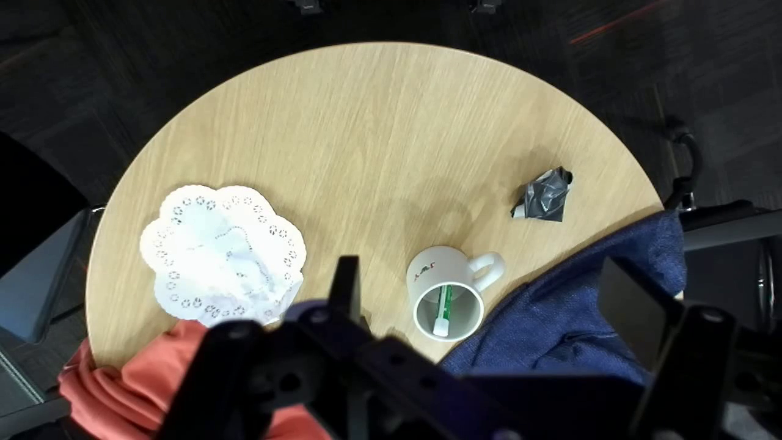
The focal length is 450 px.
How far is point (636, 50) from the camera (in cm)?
130.1
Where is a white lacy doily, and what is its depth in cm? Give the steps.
Position in the image: (223, 252)
Edges: (142, 256), (305, 256)
Size in pixels = 305 − 142 = 163 px
Real size ≈ 22.9 cm
Depth = focal length × real size ÷ size in pixels = 450 × 22.9 ÷ 163 = 63.2 cm
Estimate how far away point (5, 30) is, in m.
1.24
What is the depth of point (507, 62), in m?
1.30
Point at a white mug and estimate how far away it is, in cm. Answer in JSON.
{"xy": [441, 267], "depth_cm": 57.5}
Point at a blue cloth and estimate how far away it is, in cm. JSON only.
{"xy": [547, 333], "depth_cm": 66.8}
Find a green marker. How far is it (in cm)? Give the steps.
Position in the image: (443, 304)
Edges: (440, 336), (445, 285)
Size in pixels = √((445 − 440)² + (336 − 285)²) = 51 px
Real size ≈ 6.3 cm
Depth = focal length × real size ÷ size in pixels = 450 × 6.3 ÷ 51 = 55.6 cm
